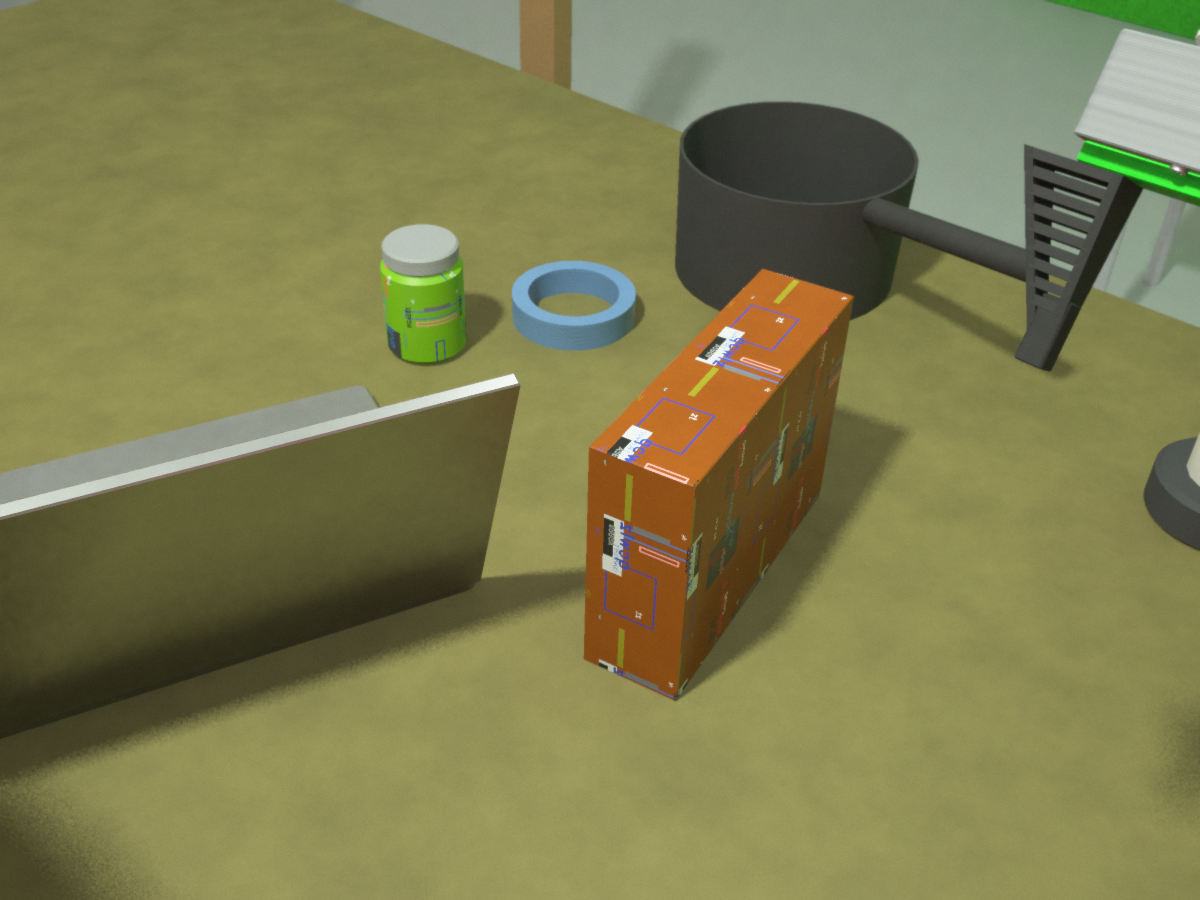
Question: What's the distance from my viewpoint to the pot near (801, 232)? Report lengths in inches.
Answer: 39.7

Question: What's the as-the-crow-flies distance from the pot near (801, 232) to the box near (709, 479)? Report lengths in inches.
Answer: 16.1

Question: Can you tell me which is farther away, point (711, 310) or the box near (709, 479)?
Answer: point (711, 310)

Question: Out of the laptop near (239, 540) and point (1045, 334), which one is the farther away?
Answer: laptop near (239, 540)

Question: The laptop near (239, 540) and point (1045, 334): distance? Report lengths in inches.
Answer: 16.7

